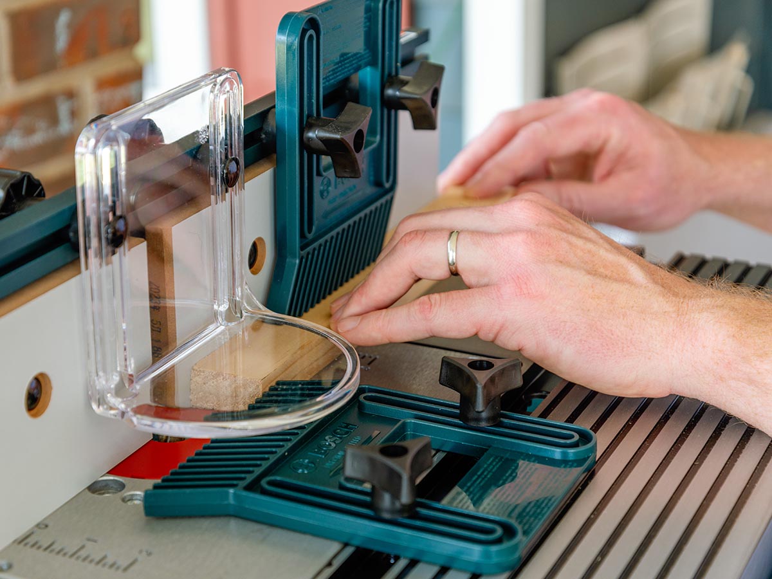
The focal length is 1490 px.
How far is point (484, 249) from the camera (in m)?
0.68
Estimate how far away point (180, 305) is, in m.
0.63
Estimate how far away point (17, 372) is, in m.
0.56
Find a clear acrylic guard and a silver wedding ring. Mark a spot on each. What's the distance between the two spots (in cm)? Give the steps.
Clear acrylic guard: pixel (190, 278), depth ≈ 63.3 cm
Silver wedding ring: pixel (452, 252), depth ≈ 67.5 cm
Offset in the image plane ≈ 11.4 cm
Depth offset = 67.5 - 63.3 = 4.2 cm
Straight-line distance = √(offset in the image plane² + depth offset²) = √(11.4² + 4.2²) = 12.1 cm
